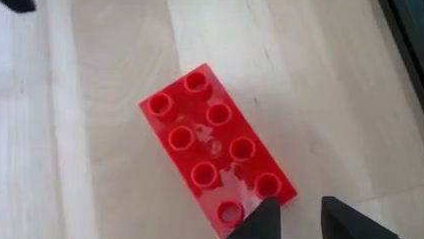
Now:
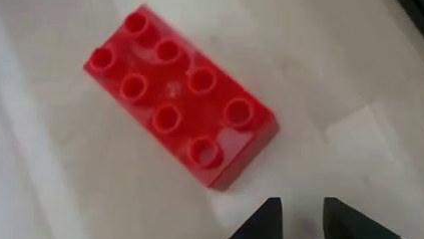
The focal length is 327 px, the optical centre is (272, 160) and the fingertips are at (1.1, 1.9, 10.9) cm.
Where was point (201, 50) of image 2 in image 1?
[247, 120]
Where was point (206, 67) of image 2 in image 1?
[248, 138]
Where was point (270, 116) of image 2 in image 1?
[293, 196]
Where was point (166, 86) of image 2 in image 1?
[210, 145]
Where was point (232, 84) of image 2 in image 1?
[267, 159]
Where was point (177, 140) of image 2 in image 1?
[208, 196]
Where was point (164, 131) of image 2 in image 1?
[199, 184]
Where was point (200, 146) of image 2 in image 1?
[226, 205]
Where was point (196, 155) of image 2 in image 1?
[221, 212]
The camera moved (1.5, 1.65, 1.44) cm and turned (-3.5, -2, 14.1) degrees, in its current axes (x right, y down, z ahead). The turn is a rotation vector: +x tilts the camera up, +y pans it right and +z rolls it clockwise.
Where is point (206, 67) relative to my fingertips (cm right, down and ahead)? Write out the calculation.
Same point in image 1: (248, 138)
Lens distortion: small
Without the rotation = (248, 138) rotated by (3.5, 2, -14.1) degrees = (252, 123)
Disparity in y = 123 - 67 = 56 px
Pixels from centre = 123 - 160 = -37 px
Depth = (focal length * move down - pixels from centre * move ahead) / disparity = (327 * 1.65 - (-37) * 1.44) / 56 = (539.55 - (-53.28)) / 56 = 592.83 / 56 = 10.6 cm
Right of the camera = (x - centre x) * depth / focal length = (206 - 272) * 10.6 / 327 = -2.1 cm
Down from the camera = (y - centre y) * depth / focal length = (67 - 160) * 10.6 / 327 = -3.0 cm
Offset = (right, down, depth) - fingertips = (-2.1, -3.0, 10.6) - (1.1, 1.9, 10.9) = (-3.2, -4.9, -0.3) cm
Between the fingers? no
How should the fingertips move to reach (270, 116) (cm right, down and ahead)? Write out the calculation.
Same point in image 1: (293, 196)
Lens distortion: small
Without the rotation = (293, 196) rotated by (3.5, 2, -14.1) degrees = (310, 169)
Disparity in y = 169 - 116 = 53 px
Pixels from centre = 169 - 160 = 9 px
Depth = (focal length * move down - pixels from centre * move ahead) / disparity = (327 * 1.65 - 9 * 1.44) / 53 = (539.55 - 12.96) / 53 = 526.59 / 53 = 9.9 cm
Right of the camera = (x - centre x) * depth / focal length = (270 - 272) * 9.9 / 327 = -0.1 cm
Down from the camera = (y - centre y) * depth / focal length = (116 - 160) * 9.9 / 327 = -1.3 cm
Offset = (right, down, depth) - fingertips = (-0.1, -1.3, 9.9) - (1.1, 1.9, 10.9) = (-1.2, -3.2, -1.0) cm
Between the fingers? no
